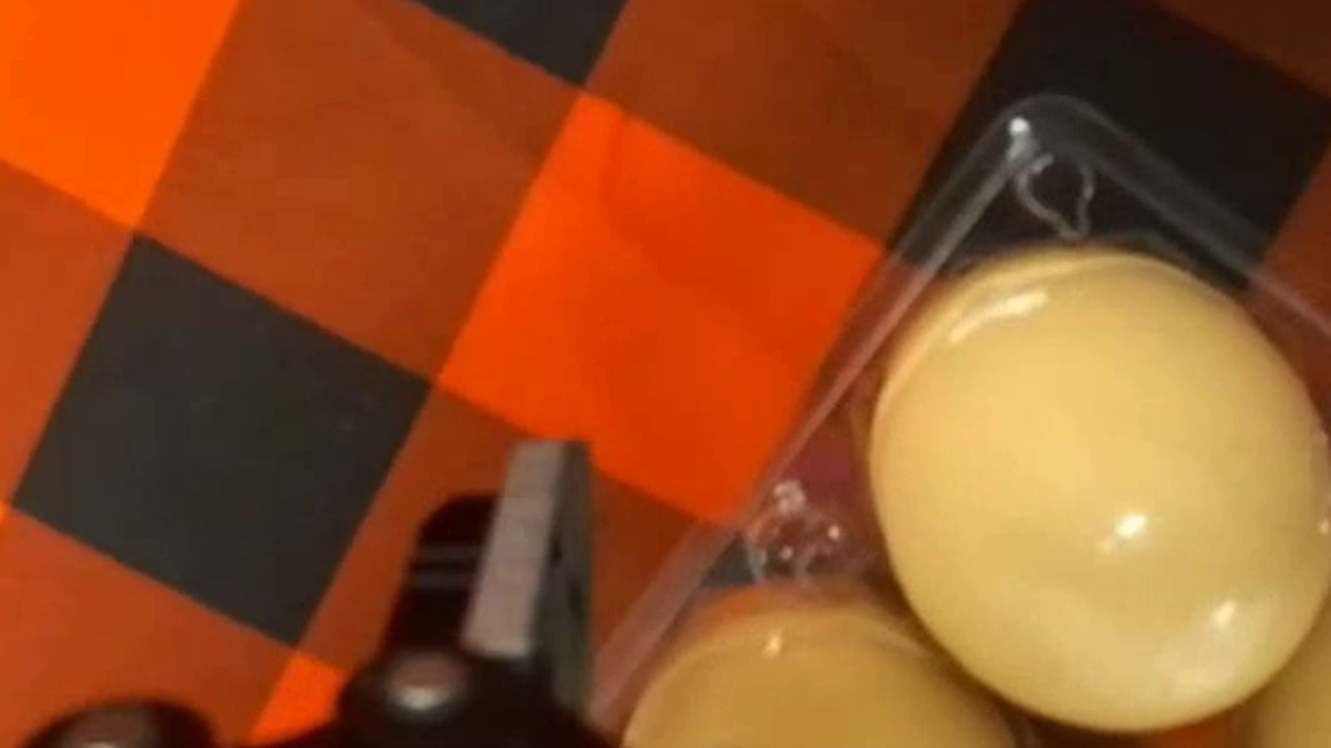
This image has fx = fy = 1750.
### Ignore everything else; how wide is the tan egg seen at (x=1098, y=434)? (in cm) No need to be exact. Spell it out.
four centimetres

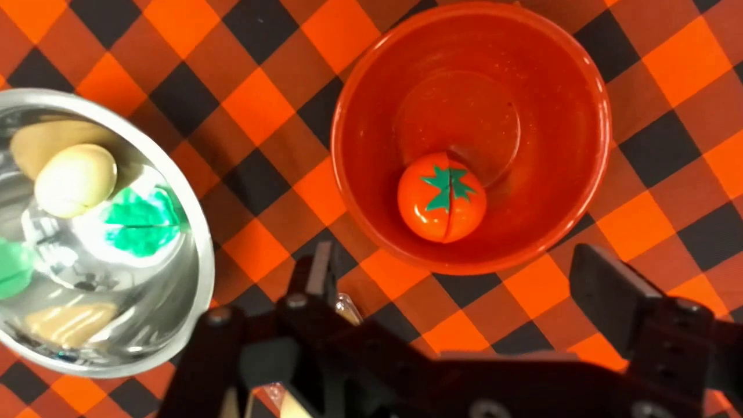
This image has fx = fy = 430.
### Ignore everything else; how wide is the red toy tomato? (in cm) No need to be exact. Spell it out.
six centimetres

